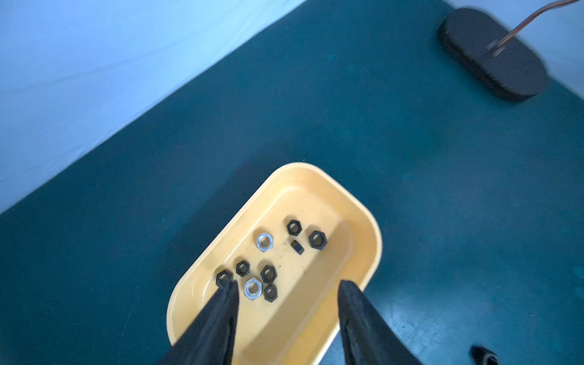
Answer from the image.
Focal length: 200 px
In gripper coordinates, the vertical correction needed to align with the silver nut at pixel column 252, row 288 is 7 inches down.
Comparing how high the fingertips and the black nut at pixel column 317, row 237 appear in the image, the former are lower.
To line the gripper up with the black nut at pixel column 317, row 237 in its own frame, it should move 2 inches right and 5 inches down.
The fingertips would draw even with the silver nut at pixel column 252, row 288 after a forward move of 5 inches.
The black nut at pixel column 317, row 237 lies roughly 8 inches from the fingertips.
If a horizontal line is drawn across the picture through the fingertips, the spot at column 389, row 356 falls below it.
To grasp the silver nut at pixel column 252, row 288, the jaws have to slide left.
